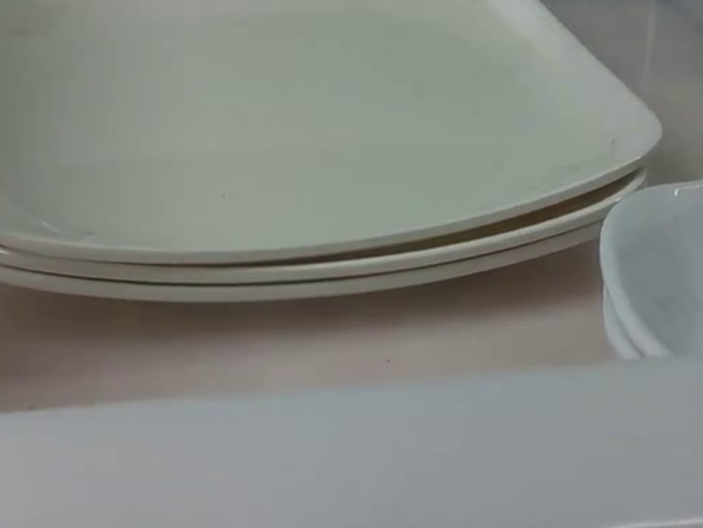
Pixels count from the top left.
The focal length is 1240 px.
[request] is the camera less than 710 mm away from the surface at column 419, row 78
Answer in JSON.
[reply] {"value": true}
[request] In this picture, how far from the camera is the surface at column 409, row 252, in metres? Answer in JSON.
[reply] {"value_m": 0.378}
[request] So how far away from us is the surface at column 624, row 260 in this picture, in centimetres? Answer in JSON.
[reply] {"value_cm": 34.1}
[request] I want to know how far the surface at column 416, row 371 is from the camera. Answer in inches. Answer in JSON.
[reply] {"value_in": 15.0}
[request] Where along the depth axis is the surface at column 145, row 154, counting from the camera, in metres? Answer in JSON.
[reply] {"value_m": 0.440}
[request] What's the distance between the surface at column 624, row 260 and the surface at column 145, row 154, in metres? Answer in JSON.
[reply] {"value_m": 0.182}
